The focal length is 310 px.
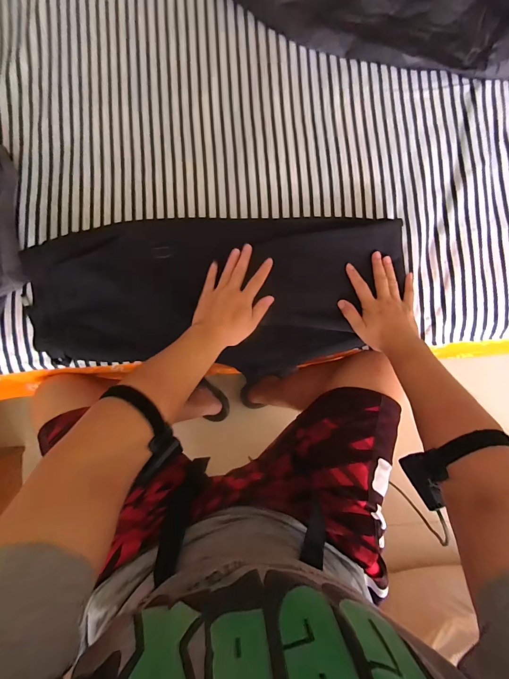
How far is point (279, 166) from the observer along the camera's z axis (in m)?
0.586

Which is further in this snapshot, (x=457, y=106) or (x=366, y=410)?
(x=457, y=106)

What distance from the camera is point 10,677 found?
170mm

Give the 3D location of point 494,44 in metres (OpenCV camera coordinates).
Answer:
(0.431, -0.531, 0.563)

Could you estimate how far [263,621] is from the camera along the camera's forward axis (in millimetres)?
262

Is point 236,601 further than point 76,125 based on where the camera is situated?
No

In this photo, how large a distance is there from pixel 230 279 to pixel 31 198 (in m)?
0.405

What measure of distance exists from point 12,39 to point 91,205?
0.392 metres

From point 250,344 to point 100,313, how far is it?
0.849 ft

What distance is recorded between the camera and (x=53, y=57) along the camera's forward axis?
62.2 cm

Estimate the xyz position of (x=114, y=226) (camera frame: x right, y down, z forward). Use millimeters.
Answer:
(-258, -208, 577)

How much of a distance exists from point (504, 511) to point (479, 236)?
481mm

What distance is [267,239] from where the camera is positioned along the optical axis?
21.62 inches

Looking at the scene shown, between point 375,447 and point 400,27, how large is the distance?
0.759 meters

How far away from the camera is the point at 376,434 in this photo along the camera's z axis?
0.500m

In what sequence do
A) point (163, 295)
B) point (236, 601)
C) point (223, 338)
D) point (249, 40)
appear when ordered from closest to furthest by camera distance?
point (236, 601), point (223, 338), point (163, 295), point (249, 40)

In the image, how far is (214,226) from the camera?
1.868ft

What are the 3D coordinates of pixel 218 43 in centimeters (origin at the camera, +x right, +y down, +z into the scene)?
(-6.9, -57.7, 61.0)

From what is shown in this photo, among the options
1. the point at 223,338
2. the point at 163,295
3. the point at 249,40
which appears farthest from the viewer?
the point at 249,40

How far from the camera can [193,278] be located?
0.554m

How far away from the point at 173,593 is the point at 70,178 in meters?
0.682

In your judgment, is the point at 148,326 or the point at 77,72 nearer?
the point at 148,326

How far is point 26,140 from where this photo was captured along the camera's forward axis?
0.598 m
